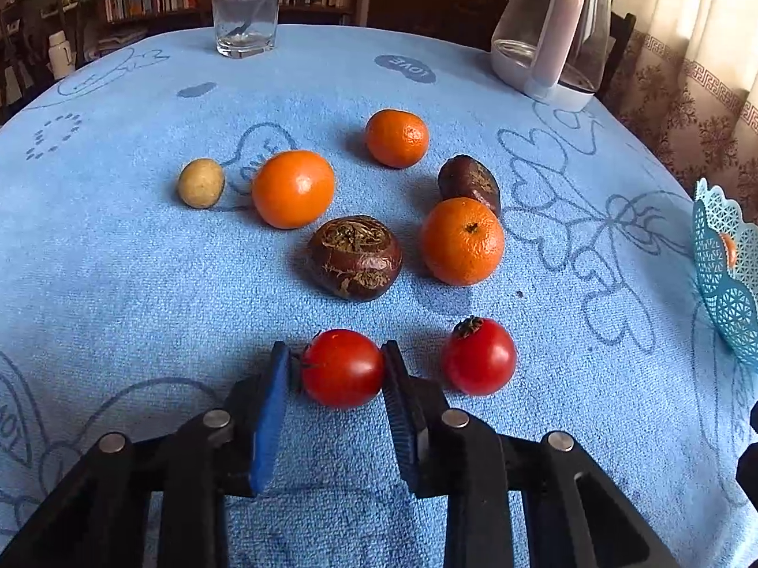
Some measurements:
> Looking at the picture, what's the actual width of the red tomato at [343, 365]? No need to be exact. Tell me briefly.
Around 0.03 meters across.
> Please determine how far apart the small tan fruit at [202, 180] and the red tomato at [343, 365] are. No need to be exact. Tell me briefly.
approx 0.12 meters
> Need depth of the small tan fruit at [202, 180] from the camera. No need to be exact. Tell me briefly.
Depth: 0.16 meters.
